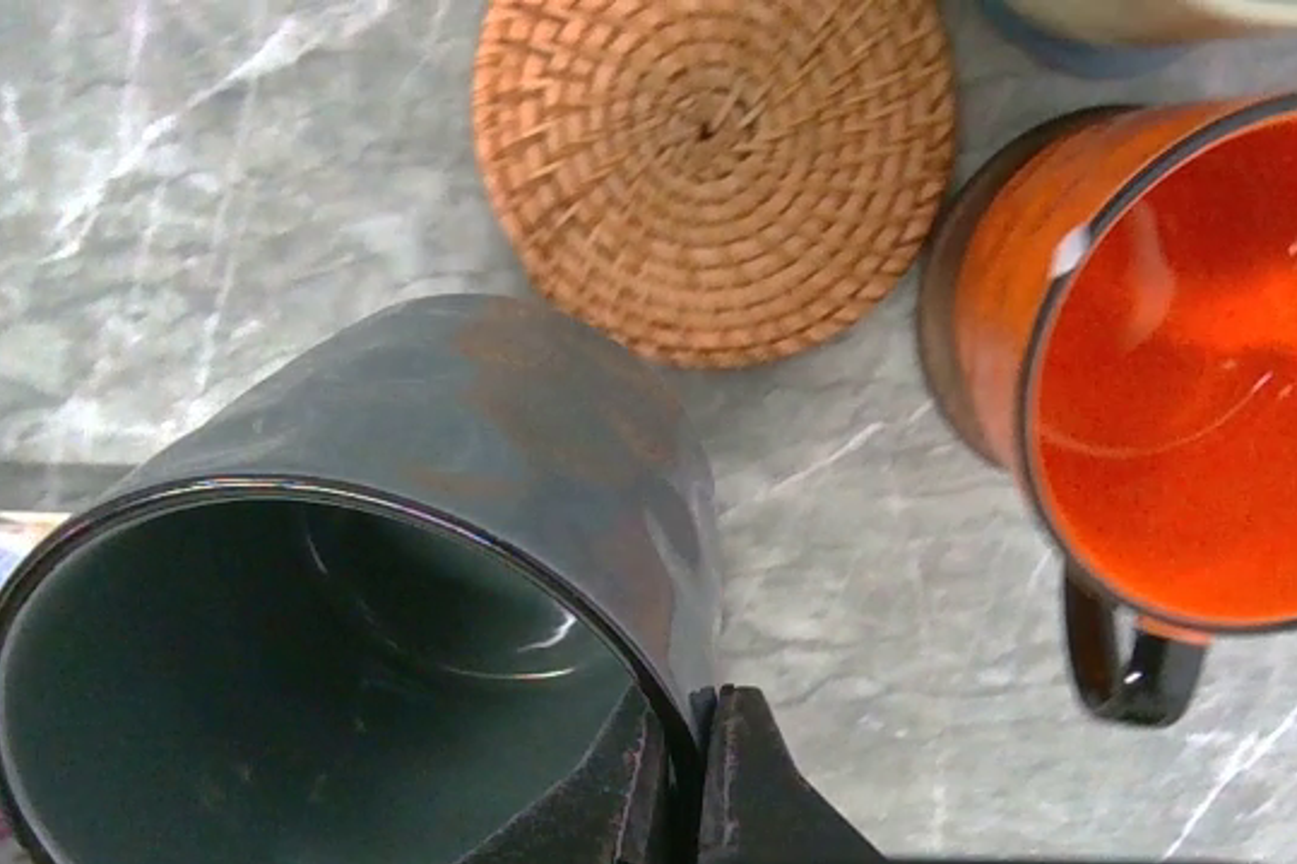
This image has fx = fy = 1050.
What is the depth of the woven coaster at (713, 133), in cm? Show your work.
Physical size ≈ 10.4 cm
Edges: (487, 184), (944, 184)
Apparent size = 944 - 487 = 457 px
Distance from the camera = focal length × physical size / apparent size = 1050 × 10.4 / 457 = 23.9 cm
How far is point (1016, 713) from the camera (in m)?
0.300
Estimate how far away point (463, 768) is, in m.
0.186
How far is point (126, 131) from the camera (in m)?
0.236
